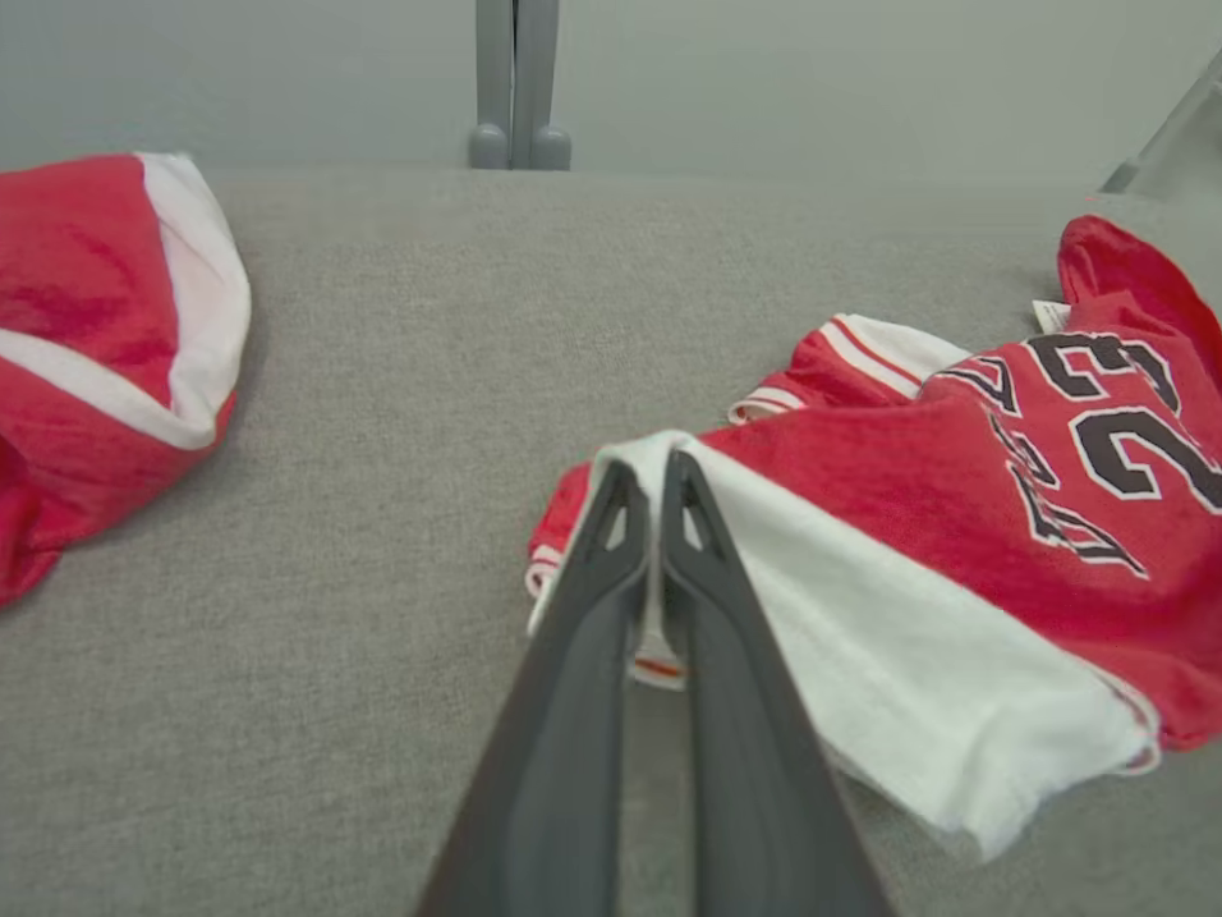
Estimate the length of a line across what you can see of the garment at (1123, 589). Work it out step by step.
True size ≈ 14.8 cm
Endpoints: (986, 353), (1209, 738)
Apparent size = sqrt((1209 - 986)^2 + (738 - 353)^2) = 445 px
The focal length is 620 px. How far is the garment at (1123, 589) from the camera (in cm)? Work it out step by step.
Distance = focal length * true size / apparent size = 620 * 14.8 / 445 = 20.6 cm
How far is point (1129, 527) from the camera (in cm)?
21.8
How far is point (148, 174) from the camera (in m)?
0.23
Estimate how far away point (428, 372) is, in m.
0.24
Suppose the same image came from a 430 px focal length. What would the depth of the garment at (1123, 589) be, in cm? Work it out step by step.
Distance = focal length * true size / apparent size = 430 * 14.8 / 445 = 14.3 cm
